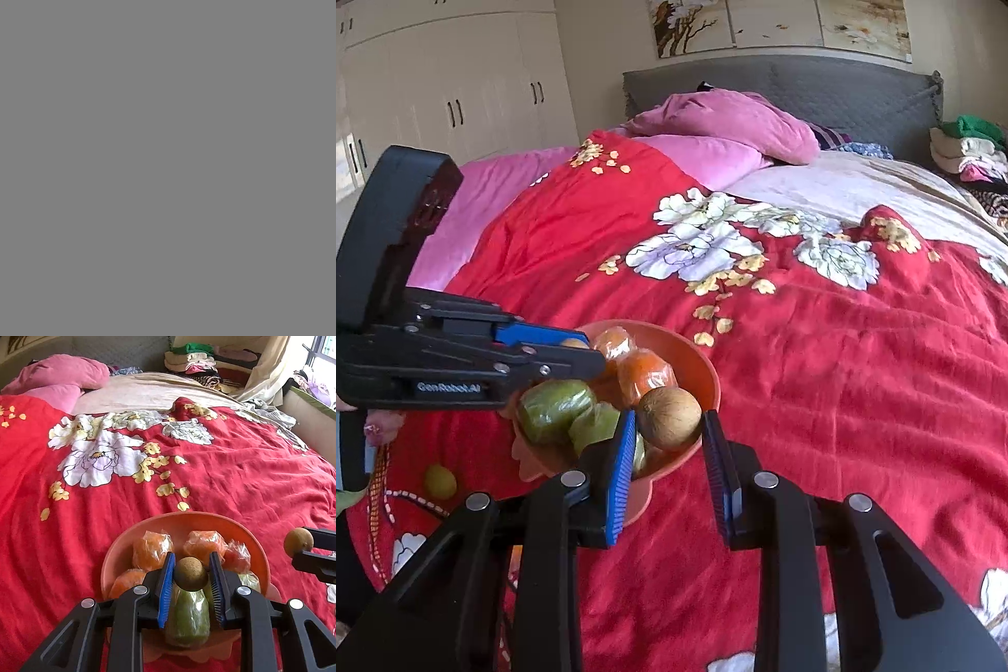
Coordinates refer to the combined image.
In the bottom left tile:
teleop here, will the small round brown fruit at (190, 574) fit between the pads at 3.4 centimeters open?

Yes

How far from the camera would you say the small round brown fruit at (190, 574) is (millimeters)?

From the viewpoint of this photo, the small round brown fruit at (190, 574) is 103 millimeters away.

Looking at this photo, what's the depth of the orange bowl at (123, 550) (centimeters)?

Measured from the camera, the orange bowl at (123, 550) is 15.0 centimeters away.

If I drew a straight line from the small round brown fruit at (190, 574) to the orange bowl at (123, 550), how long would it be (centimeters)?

A string stretched from the small round brown fruit at (190, 574) to the orange bowl at (123, 550) would measure 7.8 centimeters.

